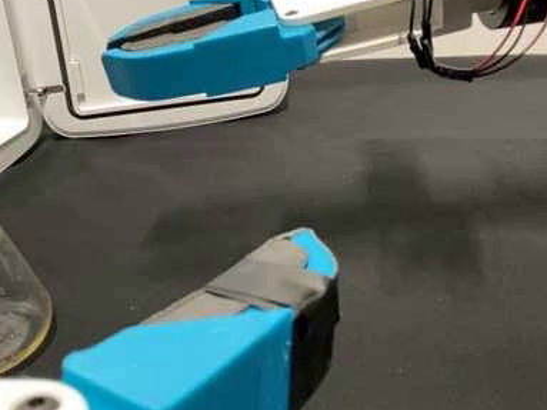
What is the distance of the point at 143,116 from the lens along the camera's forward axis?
2.156 feet

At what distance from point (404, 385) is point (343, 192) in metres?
0.217

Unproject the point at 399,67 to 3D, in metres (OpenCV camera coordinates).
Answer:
(0.158, -0.174, 0.825)

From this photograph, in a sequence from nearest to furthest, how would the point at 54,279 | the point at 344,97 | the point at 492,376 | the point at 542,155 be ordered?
the point at 492,376
the point at 54,279
the point at 542,155
the point at 344,97

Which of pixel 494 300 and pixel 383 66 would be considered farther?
pixel 383 66

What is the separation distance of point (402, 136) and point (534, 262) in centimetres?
22.5

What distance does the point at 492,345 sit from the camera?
1.150 feet

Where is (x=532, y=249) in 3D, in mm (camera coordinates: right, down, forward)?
(165, 28, 433)

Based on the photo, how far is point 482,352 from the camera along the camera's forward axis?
1.136 feet

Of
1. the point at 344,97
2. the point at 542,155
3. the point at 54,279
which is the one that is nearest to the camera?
the point at 54,279

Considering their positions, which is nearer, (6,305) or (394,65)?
(6,305)

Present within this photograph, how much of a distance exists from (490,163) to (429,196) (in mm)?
82

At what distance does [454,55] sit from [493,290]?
51.5 cm

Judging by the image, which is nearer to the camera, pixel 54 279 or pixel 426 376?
pixel 426 376

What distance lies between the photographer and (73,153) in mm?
624

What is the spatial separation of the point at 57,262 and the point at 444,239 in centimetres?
26.8

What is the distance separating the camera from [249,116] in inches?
27.25

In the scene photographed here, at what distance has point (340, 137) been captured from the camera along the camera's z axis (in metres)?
0.625

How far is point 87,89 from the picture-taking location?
25.06 inches

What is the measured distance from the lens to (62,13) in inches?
23.64

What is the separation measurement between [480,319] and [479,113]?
0.341 m

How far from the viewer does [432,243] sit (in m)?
0.443

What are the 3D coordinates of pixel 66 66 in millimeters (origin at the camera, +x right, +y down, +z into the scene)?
(-207, -139, 620)
